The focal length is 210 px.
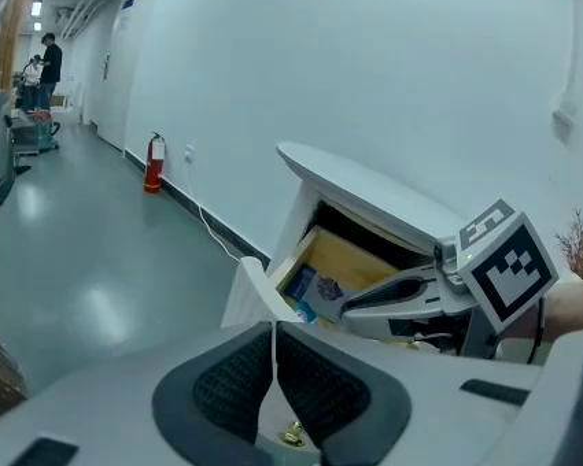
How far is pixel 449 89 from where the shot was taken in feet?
1.926

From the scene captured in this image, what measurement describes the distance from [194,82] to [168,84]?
381 millimetres

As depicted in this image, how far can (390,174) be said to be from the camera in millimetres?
791

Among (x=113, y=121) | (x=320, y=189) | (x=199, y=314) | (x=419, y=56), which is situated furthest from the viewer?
(x=113, y=121)

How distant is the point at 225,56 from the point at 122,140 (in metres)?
1.800

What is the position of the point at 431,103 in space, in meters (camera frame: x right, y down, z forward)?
(0.548, -0.485, 0.637)

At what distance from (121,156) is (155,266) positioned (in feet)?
6.198

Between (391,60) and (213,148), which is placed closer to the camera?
(391,60)

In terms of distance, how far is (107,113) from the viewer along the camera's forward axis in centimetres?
193.1

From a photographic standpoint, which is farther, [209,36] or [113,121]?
[113,121]

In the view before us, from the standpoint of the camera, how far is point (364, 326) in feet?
0.655

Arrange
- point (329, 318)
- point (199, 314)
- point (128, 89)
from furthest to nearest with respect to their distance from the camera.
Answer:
point (128, 89) > point (199, 314) > point (329, 318)

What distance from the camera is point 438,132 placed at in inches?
25.95

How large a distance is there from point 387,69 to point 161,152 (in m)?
1.559

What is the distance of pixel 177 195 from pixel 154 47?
148.7cm

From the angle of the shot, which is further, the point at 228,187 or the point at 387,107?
the point at 228,187

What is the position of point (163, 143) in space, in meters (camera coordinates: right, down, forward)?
(-0.981, -0.691, 1.345)

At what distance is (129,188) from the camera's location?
4.827ft

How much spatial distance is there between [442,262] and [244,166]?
3.642 ft

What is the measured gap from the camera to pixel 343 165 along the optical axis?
532mm

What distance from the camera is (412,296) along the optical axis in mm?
189

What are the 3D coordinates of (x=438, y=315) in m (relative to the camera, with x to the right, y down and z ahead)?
(0.129, 0.074, 0.159)

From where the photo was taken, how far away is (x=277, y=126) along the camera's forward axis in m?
0.964
